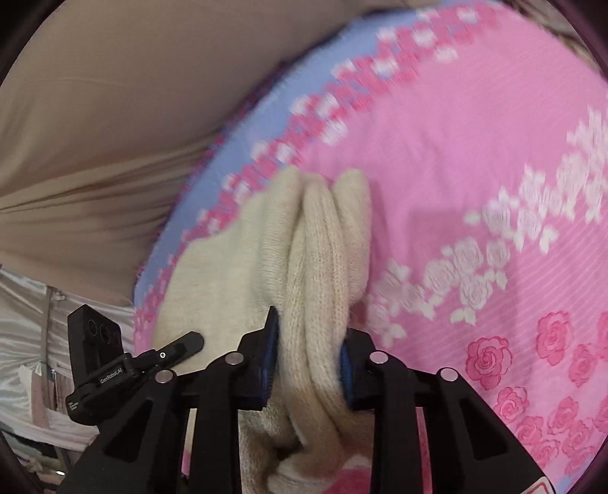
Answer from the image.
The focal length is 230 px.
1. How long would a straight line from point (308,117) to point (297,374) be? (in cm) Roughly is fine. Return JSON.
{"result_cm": 36}
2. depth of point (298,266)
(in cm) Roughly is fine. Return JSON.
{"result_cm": 12}
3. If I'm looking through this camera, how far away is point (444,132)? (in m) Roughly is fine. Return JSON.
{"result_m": 0.19}
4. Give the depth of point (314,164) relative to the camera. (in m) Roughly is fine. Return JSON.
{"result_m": 0.30}
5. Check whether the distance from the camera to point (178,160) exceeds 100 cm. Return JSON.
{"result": false}
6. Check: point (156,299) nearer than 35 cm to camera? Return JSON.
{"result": false}
